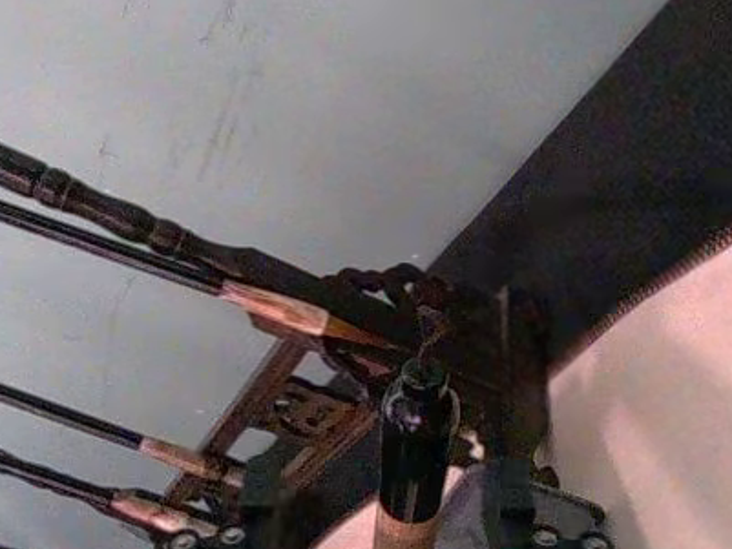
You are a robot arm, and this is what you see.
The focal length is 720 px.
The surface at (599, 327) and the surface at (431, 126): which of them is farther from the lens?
The surface at (431, 126).
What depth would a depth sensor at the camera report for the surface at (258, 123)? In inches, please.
~16.1 in.
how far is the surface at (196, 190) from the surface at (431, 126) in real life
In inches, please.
~6.2 in.
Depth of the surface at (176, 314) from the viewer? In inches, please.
~21.9 in.
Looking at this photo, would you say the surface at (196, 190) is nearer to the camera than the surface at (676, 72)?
No.
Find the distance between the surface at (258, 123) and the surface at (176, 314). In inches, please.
~8.1 in.
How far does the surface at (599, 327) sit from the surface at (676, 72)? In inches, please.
~4.4 in.
